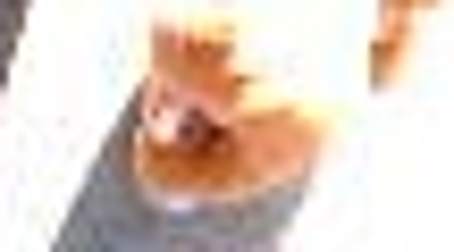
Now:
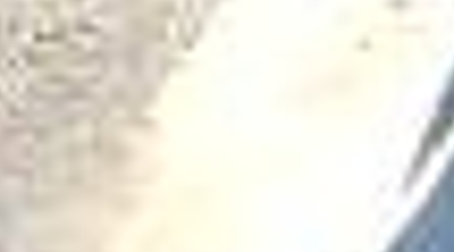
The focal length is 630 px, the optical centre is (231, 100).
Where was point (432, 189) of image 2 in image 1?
out of view
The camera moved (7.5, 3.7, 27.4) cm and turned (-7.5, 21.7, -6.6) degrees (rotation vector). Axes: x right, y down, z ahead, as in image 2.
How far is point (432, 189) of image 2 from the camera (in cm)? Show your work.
In image 1: out of view, so can't triangulate
Depth by eye: about 28.8 cm
